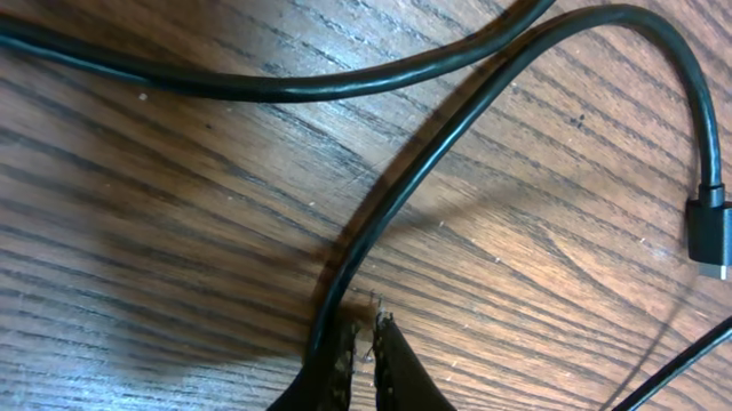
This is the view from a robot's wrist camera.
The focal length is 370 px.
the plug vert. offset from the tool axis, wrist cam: up 0.6 inches
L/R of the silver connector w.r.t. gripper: right
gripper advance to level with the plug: 1.7 inches
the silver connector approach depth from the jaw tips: 1.8 inches
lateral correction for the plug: right 4.7 inches
